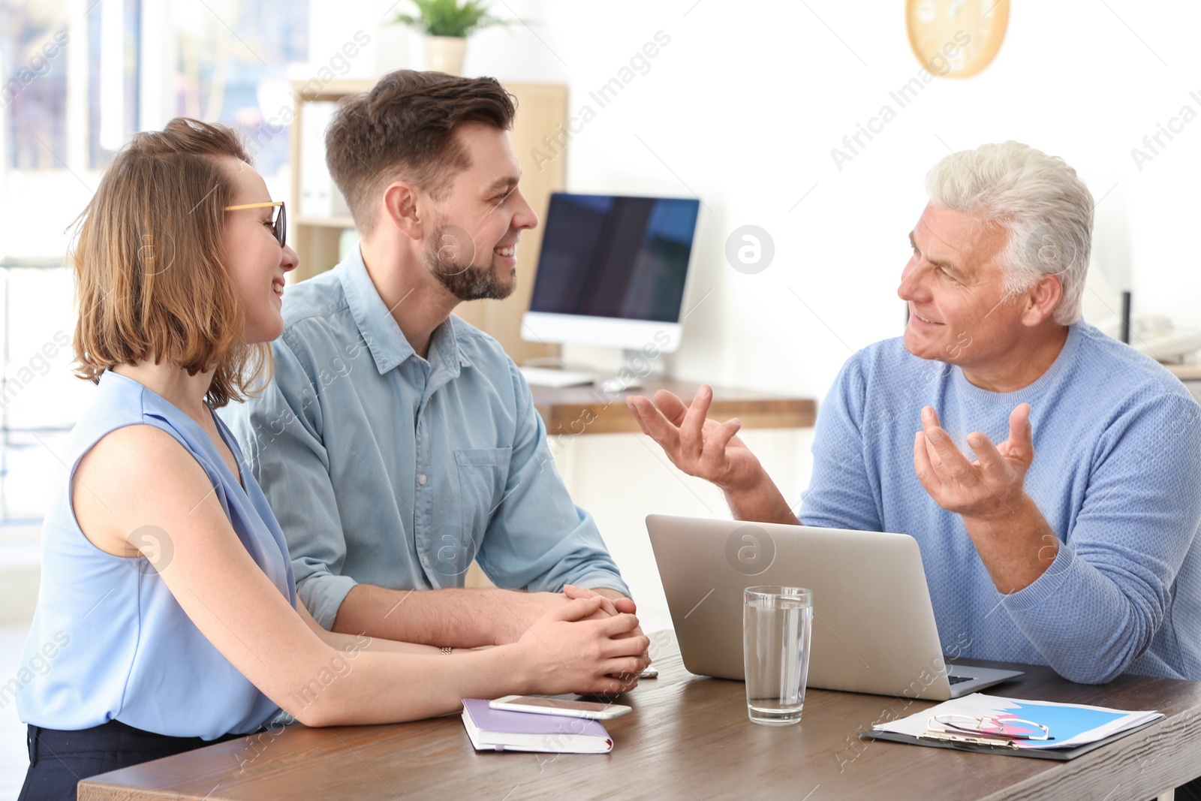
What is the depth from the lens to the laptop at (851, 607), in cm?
315.2
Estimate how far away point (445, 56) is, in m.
7.146
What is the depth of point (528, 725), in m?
2.977
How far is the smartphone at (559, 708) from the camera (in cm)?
305.4
